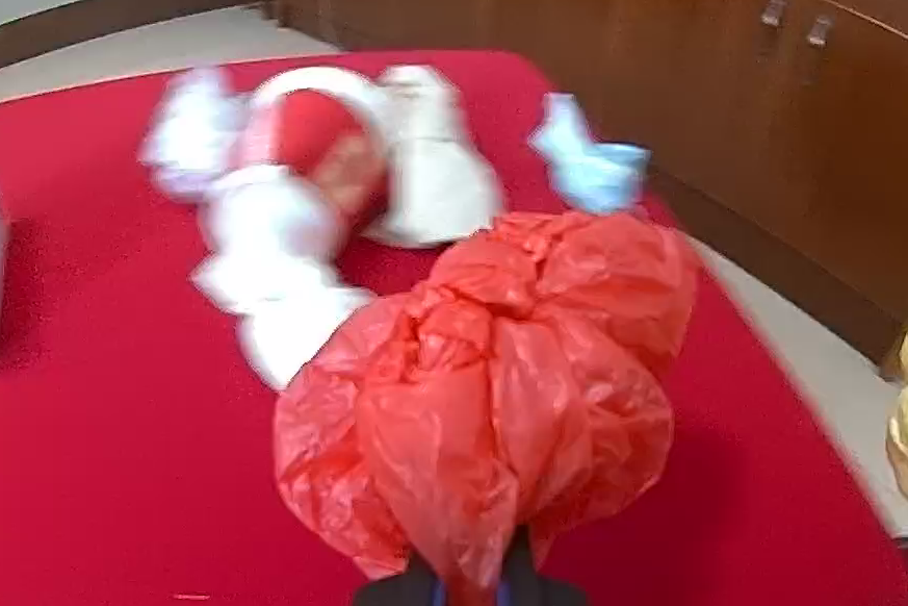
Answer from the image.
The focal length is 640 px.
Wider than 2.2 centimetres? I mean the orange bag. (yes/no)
yes
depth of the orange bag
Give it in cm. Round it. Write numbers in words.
ten centimetres
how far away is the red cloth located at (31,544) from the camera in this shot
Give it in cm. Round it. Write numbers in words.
sixteen centimetres
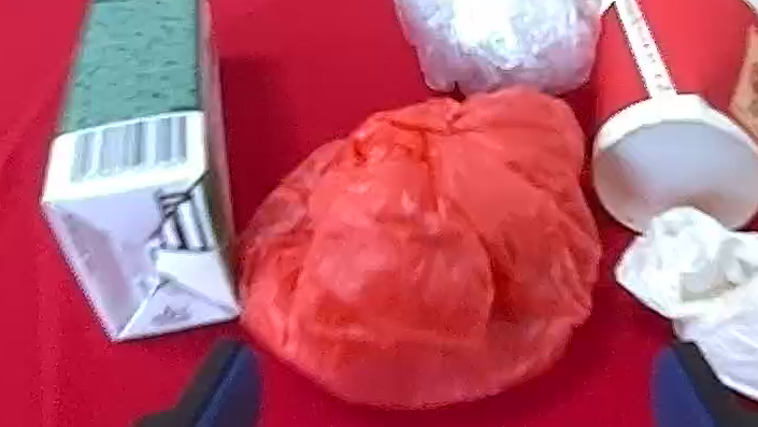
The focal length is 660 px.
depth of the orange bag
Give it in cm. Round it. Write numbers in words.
thirteen centimetres
